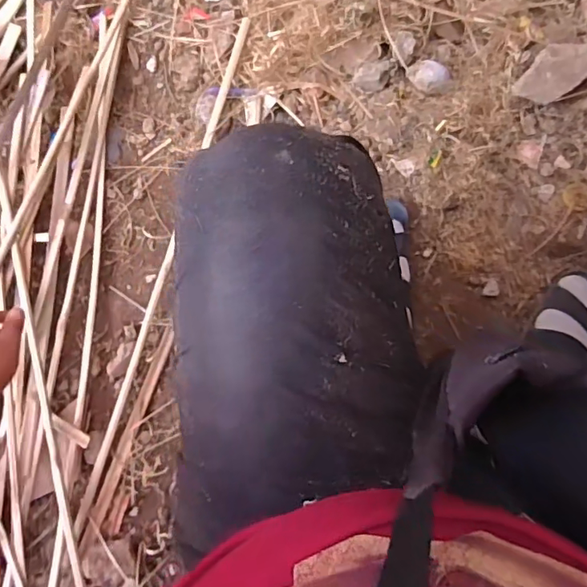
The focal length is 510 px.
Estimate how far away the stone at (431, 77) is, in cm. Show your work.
Opposite edges: (407, 77), (450, 77)
True span ≈ 6.2 cm
Span in pixels = 450 - 407 = 43 px
Depth = focal length × true span / span in pixels = 510 × 6.2 / 43 = 73.5 cm
